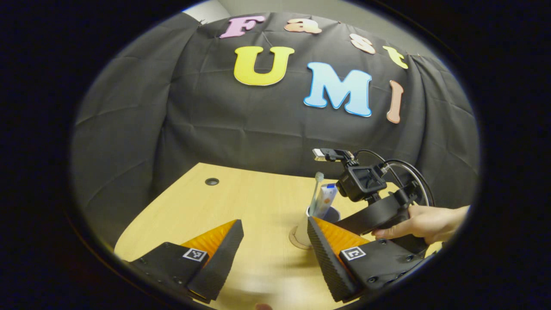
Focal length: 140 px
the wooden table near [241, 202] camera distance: 44.8 cm
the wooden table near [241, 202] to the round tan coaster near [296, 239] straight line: 23.6 cm
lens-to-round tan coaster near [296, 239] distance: 31.0 cm
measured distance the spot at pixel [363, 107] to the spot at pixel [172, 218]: 108.8 cm
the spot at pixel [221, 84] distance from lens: 69.2 cm
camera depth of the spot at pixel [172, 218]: 29.4 cm
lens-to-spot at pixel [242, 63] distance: 66.1 cm
